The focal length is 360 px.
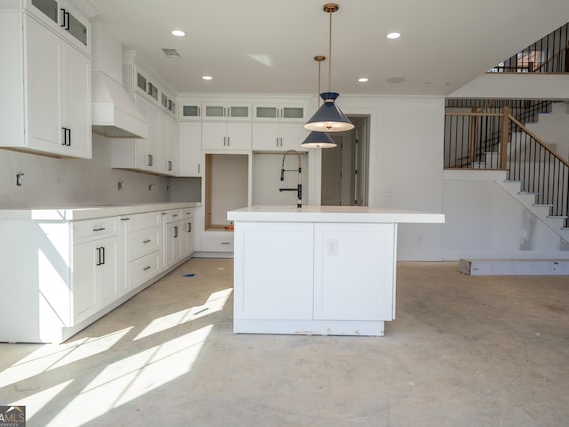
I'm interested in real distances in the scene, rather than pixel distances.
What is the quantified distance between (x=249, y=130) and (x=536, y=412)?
5154 millimetres

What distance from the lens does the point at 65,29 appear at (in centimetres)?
295

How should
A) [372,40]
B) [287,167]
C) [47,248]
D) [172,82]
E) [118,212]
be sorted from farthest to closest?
[287,167] → [172,82] → [372,40] → [118,212] → [47,248]

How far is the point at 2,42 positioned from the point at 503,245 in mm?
6890

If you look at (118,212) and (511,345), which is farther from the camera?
(118,212)

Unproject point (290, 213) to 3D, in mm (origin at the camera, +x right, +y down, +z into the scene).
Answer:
(43, 0, 2610)

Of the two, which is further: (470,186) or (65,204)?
(470,186)

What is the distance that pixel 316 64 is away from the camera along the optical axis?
14.9 ft

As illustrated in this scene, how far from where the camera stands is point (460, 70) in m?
4.75

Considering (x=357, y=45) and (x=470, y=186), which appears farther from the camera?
(x=470, y=186)

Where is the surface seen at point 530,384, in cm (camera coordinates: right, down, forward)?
(139, 97, 205)

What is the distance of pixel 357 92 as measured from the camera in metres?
5.86

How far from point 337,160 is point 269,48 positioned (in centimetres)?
495

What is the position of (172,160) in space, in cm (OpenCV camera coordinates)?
(-180, -85, 576)

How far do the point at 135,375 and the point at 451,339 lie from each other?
2.20m

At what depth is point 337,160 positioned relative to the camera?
8783 millimetres

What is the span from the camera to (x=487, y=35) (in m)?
3.74

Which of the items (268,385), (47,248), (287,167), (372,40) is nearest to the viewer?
(268,385)

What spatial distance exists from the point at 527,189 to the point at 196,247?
6061 millimetres

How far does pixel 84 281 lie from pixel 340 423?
2049 millimetres

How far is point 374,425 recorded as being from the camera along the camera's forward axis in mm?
1640

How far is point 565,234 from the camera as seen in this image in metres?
5.95

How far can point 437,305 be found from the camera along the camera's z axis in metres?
3.58
